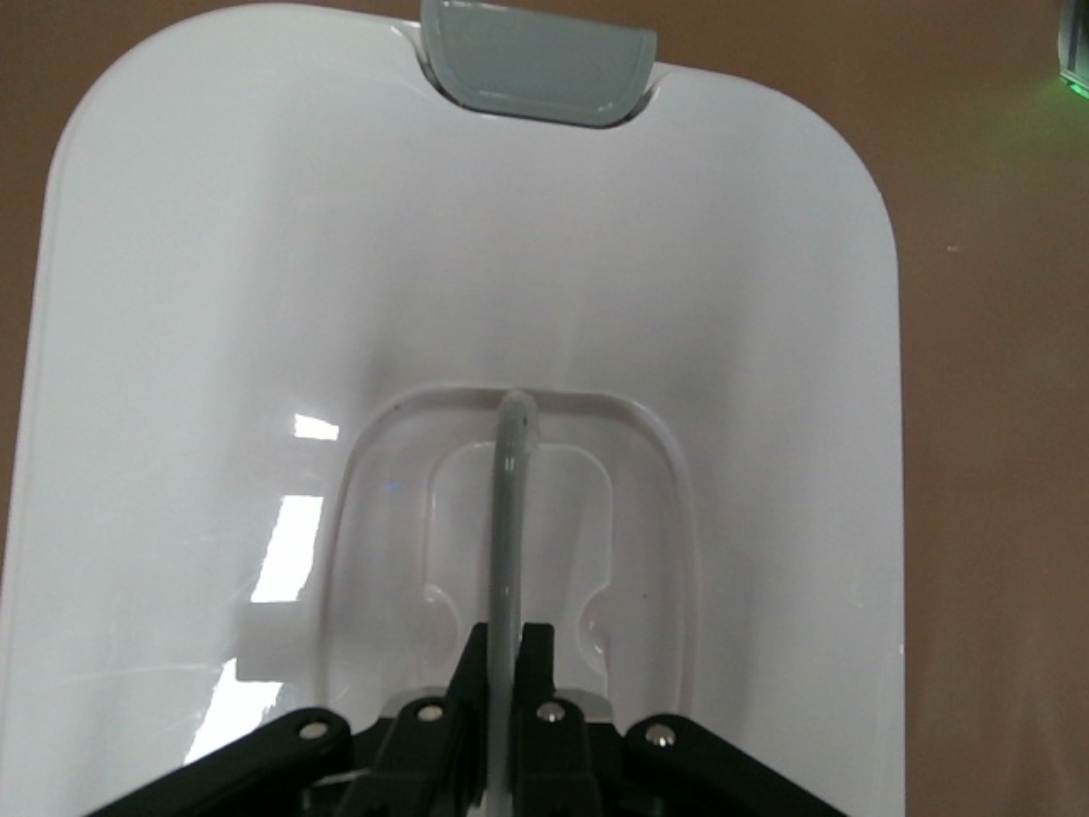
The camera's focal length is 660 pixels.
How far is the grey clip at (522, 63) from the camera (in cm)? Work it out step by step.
True size ≈ 6.7 cm
Edge pixels: (426, 48), (646, 84)
Size in pixels = √((646 - 426)² + (84 - 48)²) = 223 px
Depth = focal length · true size / size in pixels = 660 · 6.7 / 223 = 19.8 cm
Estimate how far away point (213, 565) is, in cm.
18.9
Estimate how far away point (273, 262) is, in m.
0.198
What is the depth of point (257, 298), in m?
0.198
